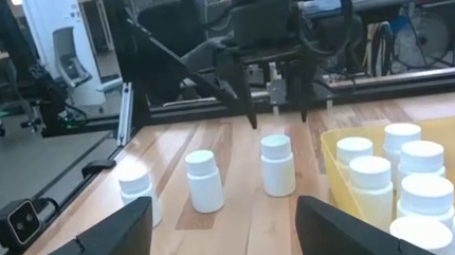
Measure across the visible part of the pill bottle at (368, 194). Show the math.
True size ≈ 3.4 cm
Edges: (354, 196), (392, 191)
Size in the image = √((392 - 354)² + (196 - 191)²) = 38 px
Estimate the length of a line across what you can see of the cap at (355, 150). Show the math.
True size ≈ 3.3 cm
Edges: (337, 150), (371, 150)
Size in the image = 371 - 337 = 34 px
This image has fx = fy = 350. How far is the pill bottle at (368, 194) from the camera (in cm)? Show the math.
Depth = focal length × true size / size in the image = 350 × 3.4 / 38 = 31.3 cm
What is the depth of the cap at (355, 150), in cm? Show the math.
Depth = focal length × true size / size in the image = 350 × 3.3 / 34 = 34.0 cm
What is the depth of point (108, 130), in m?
0.857
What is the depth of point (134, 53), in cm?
75.7
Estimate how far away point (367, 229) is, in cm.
8.1
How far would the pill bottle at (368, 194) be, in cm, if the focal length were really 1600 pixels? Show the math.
Depth = focal length × true size / size in the image = 1600 × 3.4 / 38 = 143.2 cm
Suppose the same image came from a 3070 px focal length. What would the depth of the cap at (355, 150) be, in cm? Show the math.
Depth = focal length × true size / size in the image = 3070 × 3.3 / 34 = 298.0 cm
